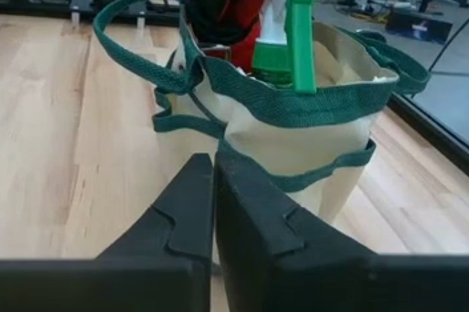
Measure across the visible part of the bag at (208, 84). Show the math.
True span ≈ 16.3 cm
Edge pixels: (107, 52), (368, 136)
Span in the image = √((368 − 107)² + (136 − 52)²) = 274 px
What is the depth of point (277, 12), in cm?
24.4
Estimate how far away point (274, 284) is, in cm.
6.2
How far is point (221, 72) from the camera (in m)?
0.222
